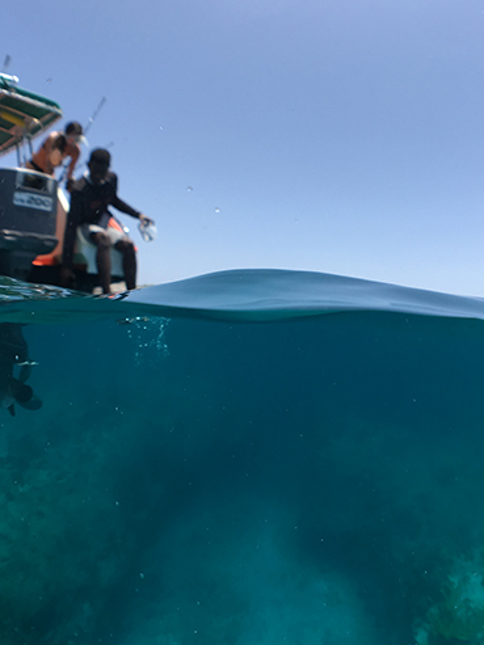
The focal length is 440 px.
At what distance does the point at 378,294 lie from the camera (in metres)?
7.50

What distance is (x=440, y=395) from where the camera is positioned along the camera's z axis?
7.33 m

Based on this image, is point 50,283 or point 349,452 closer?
point 50,283

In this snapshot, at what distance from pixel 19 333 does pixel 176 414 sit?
3.23m

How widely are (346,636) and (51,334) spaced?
6.49m

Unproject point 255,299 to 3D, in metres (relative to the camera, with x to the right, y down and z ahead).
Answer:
(0.22, -0.38, 6.95)

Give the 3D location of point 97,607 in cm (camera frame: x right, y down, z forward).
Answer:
(-158, 313, 511)

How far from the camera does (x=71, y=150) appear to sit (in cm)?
556

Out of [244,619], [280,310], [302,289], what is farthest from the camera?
[302,289]

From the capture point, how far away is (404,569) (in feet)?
18.1

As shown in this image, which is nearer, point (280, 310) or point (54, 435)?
point (280, 310)

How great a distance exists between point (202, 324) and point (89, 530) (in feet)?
11.5

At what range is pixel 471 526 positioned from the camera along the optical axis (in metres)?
5.74

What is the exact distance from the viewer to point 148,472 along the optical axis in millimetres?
7739

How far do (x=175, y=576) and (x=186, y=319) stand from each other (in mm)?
3517

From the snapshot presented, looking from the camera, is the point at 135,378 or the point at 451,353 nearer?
the point at 451,353

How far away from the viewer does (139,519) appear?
6926mm

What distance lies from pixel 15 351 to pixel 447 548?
7.58 m

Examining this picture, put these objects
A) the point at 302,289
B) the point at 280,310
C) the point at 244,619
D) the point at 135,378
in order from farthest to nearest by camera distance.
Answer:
1. the point at 135,378
2. the point at 302,289
3. the point at 280,310
4. the point at 244,619

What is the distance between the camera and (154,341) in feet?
27.7

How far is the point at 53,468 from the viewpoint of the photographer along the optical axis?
819cm

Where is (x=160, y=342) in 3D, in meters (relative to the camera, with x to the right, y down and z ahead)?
(-1.53, 0.37, 8.46)

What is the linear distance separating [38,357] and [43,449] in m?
1.87
